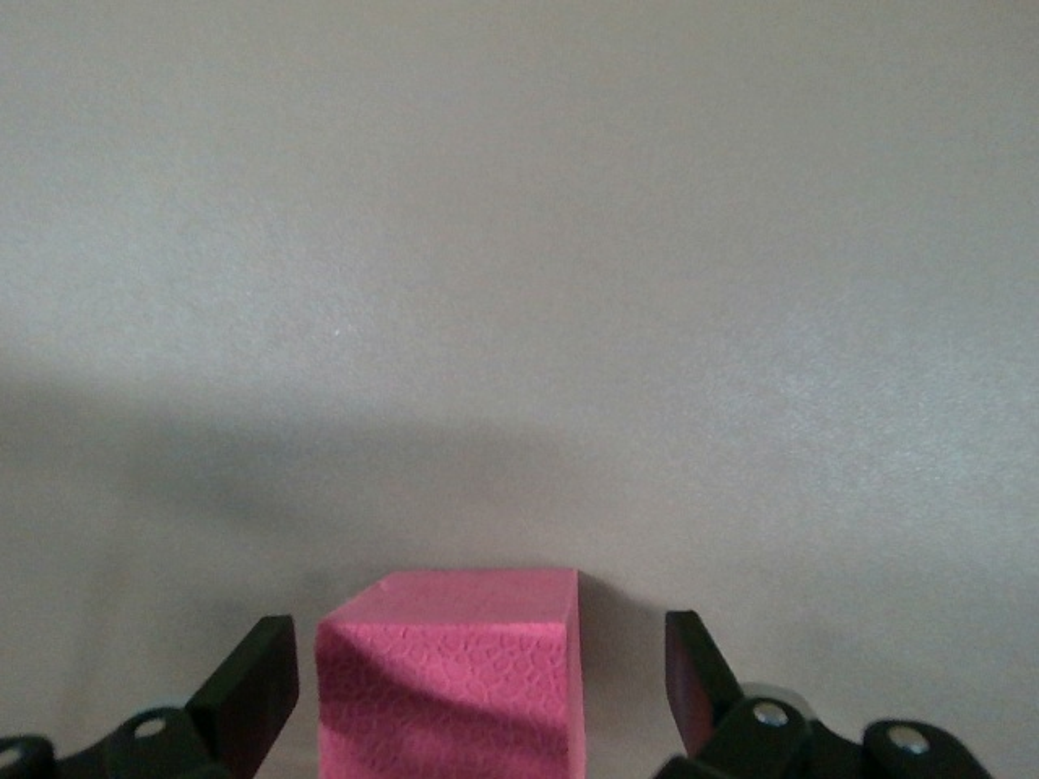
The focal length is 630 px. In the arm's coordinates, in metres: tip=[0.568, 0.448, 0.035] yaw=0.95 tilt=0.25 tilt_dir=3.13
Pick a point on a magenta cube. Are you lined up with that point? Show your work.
Magenta cube: pixel (452, 675)
Going straight down, the gripper lands at: (481, 620)
Error right in the picture ≈ -0.002 m
Error up in the picture ≈ -0.005 m
Picture right, in the arm's axes = (cos(yaw), sin(yaw)) = (cos(0.95), sin(0.95)) = (0.582, 0.813)
Picture up, in the arm's axes = (-sin(yaw), cos(yaw)) = (-0.813, 0.582)
Move = error right × picture right + error up × picture up = -0.002 × (0.582, 0.813) + (-0.005) × (-0.813, 0.582) = (0.003, -0.005) m
Goal = tip + move = (0.568, 0.448) + (0.003, -0.005) = (0.571, 0.443) m
Distance to move = √(0.003² + (-0.005)²) = 0.006 m
Lined up (within 0.02 m)? 0.006 < 0.02, so yes
